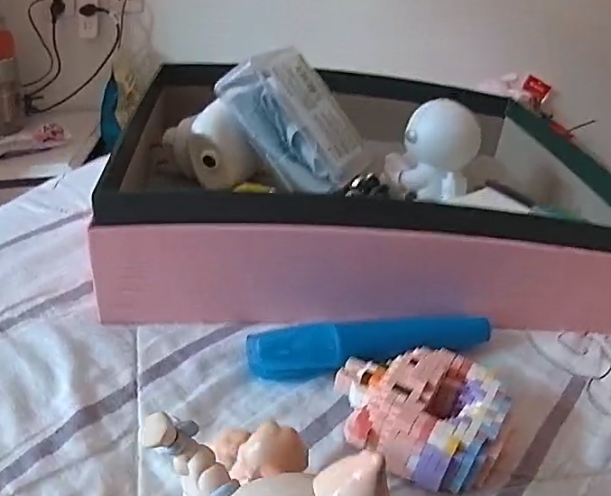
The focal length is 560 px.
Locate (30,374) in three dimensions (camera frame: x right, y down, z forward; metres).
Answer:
(-0.102, 0.042, 0.184)

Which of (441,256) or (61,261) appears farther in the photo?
(61,261)

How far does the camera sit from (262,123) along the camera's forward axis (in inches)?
11.69

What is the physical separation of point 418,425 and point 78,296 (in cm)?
15.4

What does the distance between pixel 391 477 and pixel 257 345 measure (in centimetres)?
6.5

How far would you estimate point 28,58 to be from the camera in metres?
1.213

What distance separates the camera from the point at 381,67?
136.1 cm

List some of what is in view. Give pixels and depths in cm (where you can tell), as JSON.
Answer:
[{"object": "blue marker", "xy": [359, 344], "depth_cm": 19.9}, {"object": "pink block toy", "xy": [431, 416], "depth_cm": 17.7}, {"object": "clear plastic case", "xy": [287, 118]}]

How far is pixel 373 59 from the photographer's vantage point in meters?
1.351

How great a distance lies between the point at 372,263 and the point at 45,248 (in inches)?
6.32

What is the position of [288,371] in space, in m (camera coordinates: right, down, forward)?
(-0.006, 0.043, 0.194)

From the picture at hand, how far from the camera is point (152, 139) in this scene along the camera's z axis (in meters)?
0.329

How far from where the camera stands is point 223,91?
11.67 inches

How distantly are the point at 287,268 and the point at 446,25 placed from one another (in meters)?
1.298

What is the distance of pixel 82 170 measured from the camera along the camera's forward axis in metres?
0.345

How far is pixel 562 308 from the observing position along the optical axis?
24.3cm

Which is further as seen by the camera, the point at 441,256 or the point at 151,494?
the point at 441,256

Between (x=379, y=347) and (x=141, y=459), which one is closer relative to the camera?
(x=141, y=459)
